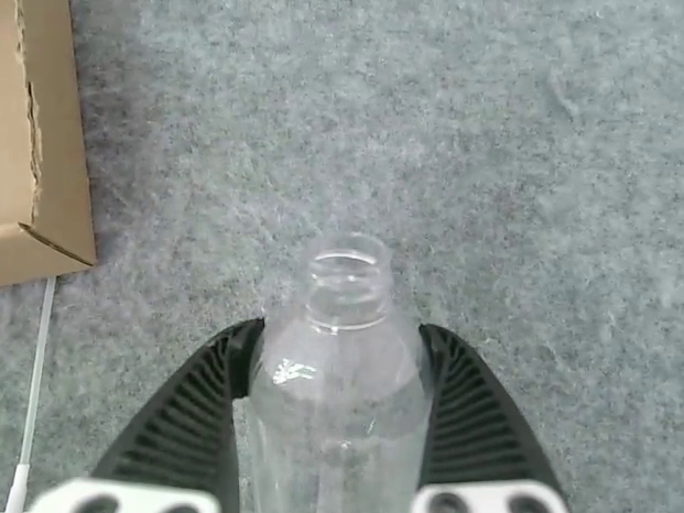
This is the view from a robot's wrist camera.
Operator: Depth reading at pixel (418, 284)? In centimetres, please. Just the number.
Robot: 22.0
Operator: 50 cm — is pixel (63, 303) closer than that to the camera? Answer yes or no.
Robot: Yes.
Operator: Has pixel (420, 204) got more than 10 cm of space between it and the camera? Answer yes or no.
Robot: Yes.
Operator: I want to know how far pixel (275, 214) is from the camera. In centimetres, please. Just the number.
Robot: 23.0
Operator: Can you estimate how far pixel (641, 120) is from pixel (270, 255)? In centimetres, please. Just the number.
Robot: 20.0
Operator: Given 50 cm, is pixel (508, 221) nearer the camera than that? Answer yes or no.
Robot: Yes.
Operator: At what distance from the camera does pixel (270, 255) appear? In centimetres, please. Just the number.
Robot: 22.4
